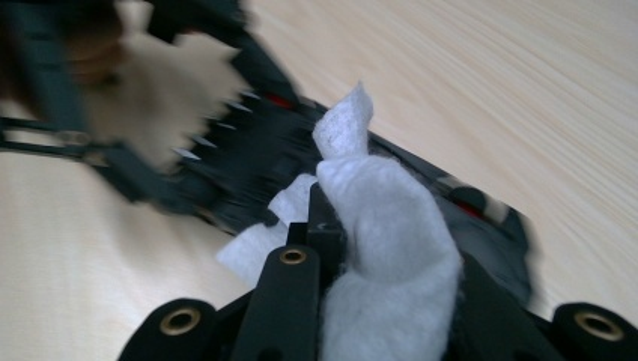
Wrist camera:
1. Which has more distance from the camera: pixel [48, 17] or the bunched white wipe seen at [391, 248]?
pixel [48, 17]
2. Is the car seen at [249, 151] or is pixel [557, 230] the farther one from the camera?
pixel [557, 230]
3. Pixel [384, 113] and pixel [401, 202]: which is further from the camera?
pixel [384, 113]
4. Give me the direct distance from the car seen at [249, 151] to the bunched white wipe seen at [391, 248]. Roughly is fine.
0.07 m
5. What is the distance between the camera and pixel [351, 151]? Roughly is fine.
0.09 m
